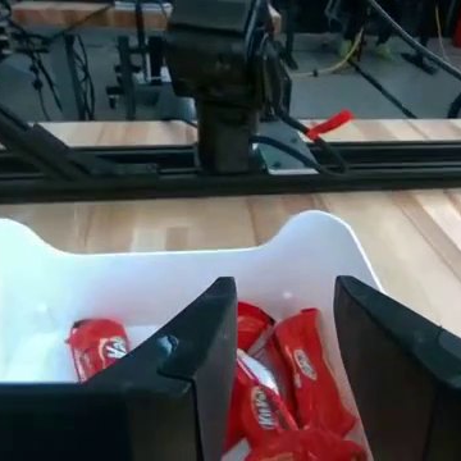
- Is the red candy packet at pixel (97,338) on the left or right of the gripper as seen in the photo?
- left
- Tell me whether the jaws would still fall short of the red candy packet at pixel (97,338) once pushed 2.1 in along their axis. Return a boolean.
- true
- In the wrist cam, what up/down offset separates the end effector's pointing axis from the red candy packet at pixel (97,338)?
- Should be 3.2 in down.
